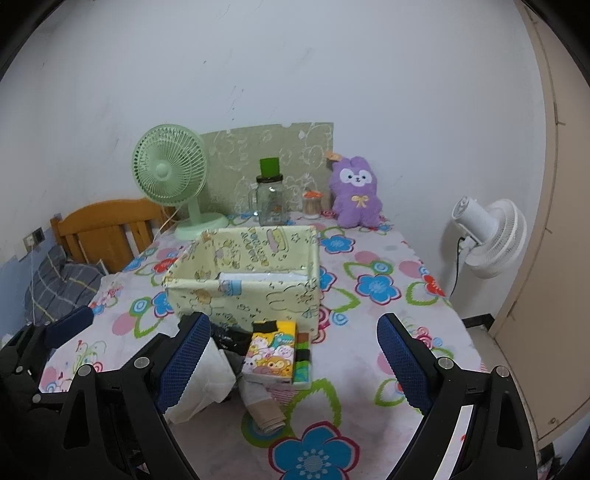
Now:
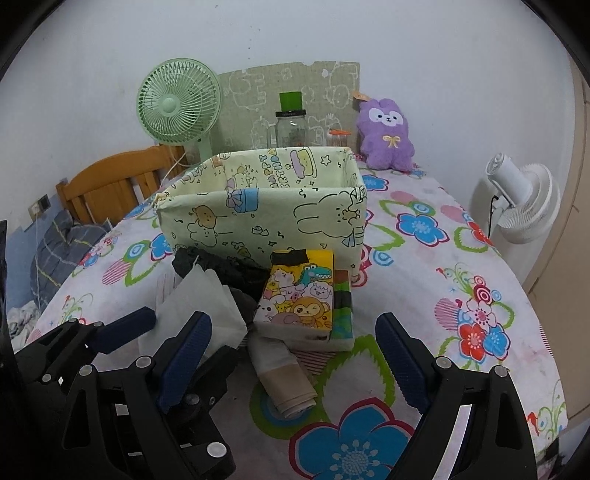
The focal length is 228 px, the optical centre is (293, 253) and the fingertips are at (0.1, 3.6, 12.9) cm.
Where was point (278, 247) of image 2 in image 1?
[257, 318]
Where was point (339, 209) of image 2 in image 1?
[297, 295]
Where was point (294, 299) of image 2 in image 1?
[267, 357]
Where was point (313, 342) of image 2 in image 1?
[282, 384]
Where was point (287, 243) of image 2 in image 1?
[263, 316]
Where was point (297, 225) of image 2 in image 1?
[269, 305]
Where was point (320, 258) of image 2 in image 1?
[286, 327]
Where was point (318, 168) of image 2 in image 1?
[289, 244]
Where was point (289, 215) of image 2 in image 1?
[263, 299]
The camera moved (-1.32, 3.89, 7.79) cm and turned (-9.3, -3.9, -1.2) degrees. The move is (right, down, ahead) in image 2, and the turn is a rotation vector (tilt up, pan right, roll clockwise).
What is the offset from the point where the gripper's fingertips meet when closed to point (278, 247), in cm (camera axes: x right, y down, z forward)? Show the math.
In image 1: (257, 318)
Lens distortion: too large to triangulate
Depth by eye ~ 19.9 cm
Right of the camera = (x - centre x) * depth / focal length = (278 - 293) * 19.9 / 228 = -1.3 cm
Down from the camera = (y - centre y) * depth / focal length = (247 - 253) * 19.9 / 228 = -0.5 cm
Offset = (right, down, depth) - fingertips = (-1.3, -0.5, 19.9) - (0.1, 3.6, 12.9) = (-1.4, -4.1, 7.0) cm
Would the fingertips close on that exact spot? no
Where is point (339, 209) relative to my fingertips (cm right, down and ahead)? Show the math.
In image 1: (297, 295)
Lens distortion: small
Corrected for the turn = (297, 295) rotated by (9.3, 3.9, 1.2) degrees = (312, 258)
Parallax in y = 258 - 209 = 49 px
Pixels from centre = 258 - 253 = 5 px
Depth = (focal length * move down - pixels from centre * move ahead) / parallax = (228 * 3.89 - 5 * 7.79) / 49 = (886.92 - 38.95) / 49 = 847.97 / 49 = 17.3 cm
Right of the camera = (x - centre x) * depth / focal length = (339 - 293) * 17.3 / 228 = 3.5 cm
Down from the camera = (y - centre y) * depth / focal length = (209 - 253) * 17.3 / 228 = -3.3 cm
Offset = (right, down, depth) - fingertips = (3.5, -3.3, 17.3) - (0.1, 3.6, 12.9) = (3.4, -6.9, 4.4) cm
Would the fingertips close on that exact spot? no
